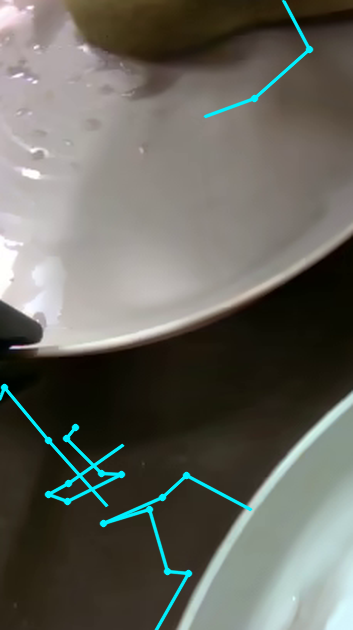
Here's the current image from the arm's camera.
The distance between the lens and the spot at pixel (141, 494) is 9.9 cm.
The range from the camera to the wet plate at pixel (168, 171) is 12.3 cm.
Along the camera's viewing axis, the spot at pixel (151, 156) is 12.6 cm out.
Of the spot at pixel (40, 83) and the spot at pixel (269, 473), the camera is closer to the spot at pixel (269, 473).
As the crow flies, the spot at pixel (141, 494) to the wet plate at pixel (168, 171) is 7.4 cm.
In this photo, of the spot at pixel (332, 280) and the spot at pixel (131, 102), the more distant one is the spot at pixel (131, 102).
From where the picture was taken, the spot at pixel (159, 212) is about 11.8 cm away.
